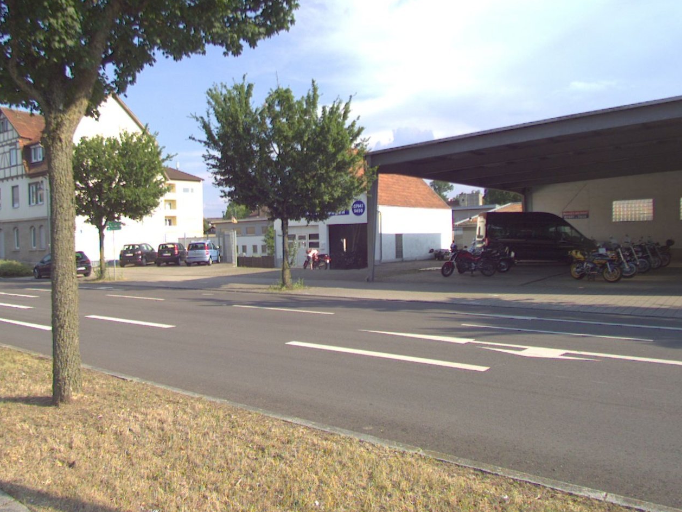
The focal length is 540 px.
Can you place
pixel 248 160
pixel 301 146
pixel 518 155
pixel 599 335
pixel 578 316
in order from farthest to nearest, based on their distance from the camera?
pixel 518 155 > pixel 301 146 > pixel 248 160 > pixel 578 316 > pixel 599 335

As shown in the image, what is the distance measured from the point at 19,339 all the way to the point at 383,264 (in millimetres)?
25582

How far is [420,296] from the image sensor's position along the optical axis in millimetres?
16403

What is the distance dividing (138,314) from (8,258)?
104ft

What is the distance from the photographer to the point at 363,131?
62.9 feet

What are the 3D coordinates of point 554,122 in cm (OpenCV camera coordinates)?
(642, -395, 1749)

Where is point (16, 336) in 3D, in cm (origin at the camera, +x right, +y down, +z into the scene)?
(-564, 138, 880)

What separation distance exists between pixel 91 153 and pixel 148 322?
56.4ft

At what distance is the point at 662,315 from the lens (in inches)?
474

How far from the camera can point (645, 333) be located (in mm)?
9682

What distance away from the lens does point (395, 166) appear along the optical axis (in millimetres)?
22680

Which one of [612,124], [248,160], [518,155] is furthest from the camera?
[518,155]

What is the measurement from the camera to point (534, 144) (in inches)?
852

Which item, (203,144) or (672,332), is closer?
(672,332)

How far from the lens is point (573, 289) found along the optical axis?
674 inches

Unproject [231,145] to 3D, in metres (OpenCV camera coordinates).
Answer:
(-3.86, -3.78, 18.66)

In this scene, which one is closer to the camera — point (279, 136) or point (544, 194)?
point (279, 136)

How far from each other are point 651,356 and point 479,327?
10.7 feet

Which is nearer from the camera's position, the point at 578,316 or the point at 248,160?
the point at 578,316

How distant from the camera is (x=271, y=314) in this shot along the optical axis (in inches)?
494

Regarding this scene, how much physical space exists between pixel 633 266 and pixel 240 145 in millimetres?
14354

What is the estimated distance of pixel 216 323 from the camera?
10810 millimetres

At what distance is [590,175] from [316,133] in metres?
20.0
